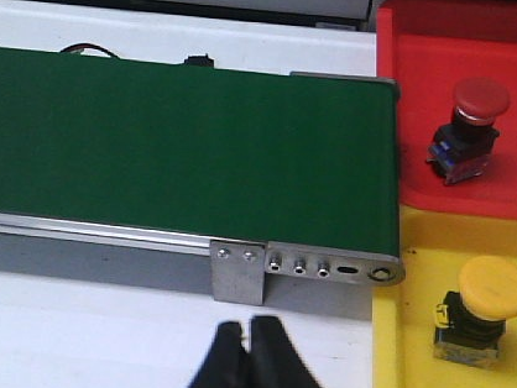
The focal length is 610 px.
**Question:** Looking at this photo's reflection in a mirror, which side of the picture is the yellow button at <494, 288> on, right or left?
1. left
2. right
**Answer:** 1

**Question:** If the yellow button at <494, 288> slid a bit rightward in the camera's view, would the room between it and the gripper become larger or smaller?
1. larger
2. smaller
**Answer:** 1

